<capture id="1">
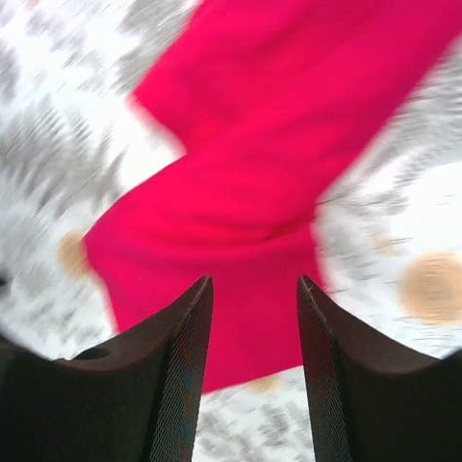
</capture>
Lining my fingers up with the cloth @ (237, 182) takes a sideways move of 1.2 centimeters to the left.
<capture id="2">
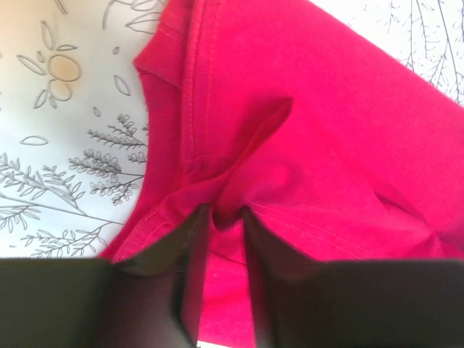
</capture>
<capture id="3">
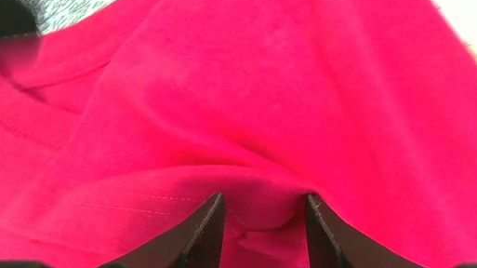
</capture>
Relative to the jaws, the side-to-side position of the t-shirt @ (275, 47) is 0.5 centimeters to the right.
